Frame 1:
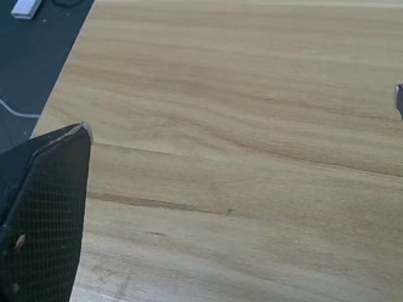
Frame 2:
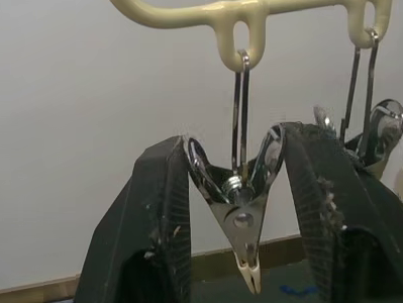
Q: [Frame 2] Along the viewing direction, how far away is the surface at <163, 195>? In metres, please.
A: About 0.076 m.
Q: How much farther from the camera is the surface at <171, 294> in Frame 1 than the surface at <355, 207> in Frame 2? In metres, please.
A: 0.115 m.
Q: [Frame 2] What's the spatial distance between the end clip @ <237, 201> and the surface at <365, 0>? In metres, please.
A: About 0.069 m.
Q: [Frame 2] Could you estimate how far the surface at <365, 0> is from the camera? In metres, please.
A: About 0.111 m.
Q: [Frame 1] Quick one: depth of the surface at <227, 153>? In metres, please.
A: About 0.204 m.
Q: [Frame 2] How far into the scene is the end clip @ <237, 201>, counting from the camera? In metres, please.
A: About 0.109 m.
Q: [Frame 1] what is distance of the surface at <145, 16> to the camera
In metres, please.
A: About 0.256 m.
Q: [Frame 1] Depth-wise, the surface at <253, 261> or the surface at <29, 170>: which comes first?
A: The surface at <29, 170>.
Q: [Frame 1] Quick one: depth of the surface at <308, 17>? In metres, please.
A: About 0.225 m.
